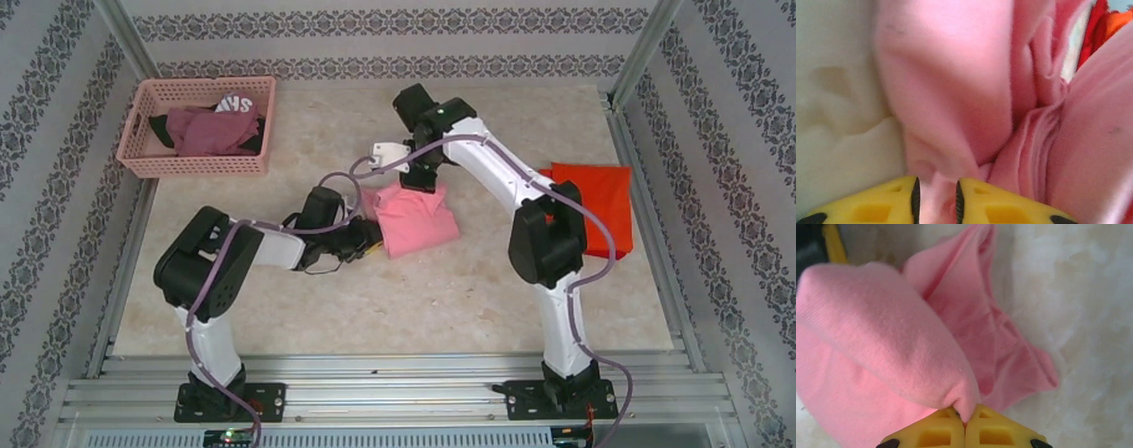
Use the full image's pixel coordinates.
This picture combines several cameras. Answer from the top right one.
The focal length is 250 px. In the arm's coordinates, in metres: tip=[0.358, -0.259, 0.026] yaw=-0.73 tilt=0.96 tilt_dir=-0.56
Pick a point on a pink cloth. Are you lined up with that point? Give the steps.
Pink cloth: pixel (959, 70)
Spot straight below the gripper: (923, 182)
Gap right in the picture ≈ 0.007 m
Gap up in the picture ≈ 0.045 m
Picture right, in the arm's axes = (cos(yaw), sin(yaw)) = (cos(-0.73), sin(-0.73)) = (0.745, -0.667)
Picture up, in the arm's axes = (-sin(yaw), cos(yaw)) = (0.667, 0.745)
Move = gap right * picture right + gap up * picture up = 0.007 * (0.745, -0.667) + 0.045 * (0.667, 0.745) = (0.035, 0.029) m
Goal = tip + move = (0.358, -0.259) + (0.035, 0.029) = (0.393, -0.230) m
Length of the move = sqrt(0.035^2 + 0.029^2) = 0.045 m
Lined up (within 0.02 m)? 0.045 >= 0.02, so no
